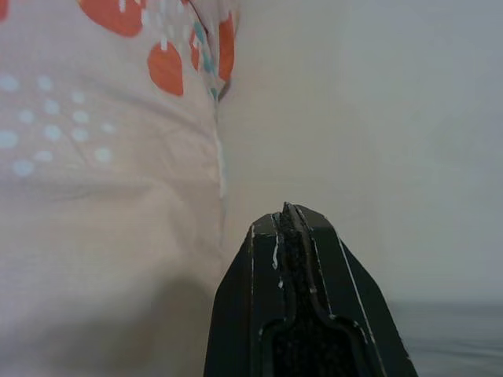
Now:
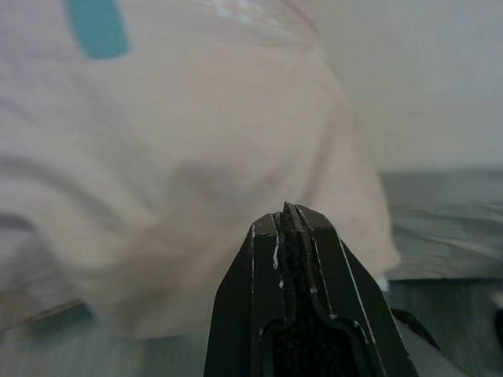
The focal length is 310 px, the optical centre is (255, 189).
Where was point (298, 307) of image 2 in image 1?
on the gripper
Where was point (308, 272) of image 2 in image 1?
on the gripper
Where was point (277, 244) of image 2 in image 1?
on the gripper
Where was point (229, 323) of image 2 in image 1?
on the gripper
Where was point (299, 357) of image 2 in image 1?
on the gripper
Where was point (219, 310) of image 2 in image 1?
on the gripper
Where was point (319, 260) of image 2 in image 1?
on the gripper
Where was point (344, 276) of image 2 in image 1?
on the gripper
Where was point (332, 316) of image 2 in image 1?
on the gripper
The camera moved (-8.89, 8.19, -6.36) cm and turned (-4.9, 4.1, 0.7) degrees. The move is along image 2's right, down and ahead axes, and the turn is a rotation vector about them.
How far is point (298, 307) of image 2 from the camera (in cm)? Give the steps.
Match in image 1: it moves with the camera, so can't triangulate
Estimated depth ~ 6.3 cm
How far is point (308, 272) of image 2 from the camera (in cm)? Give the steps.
Match in image 1: it moves with the camera, so can't triangulate
Estimated depth ~ 6.8 cm
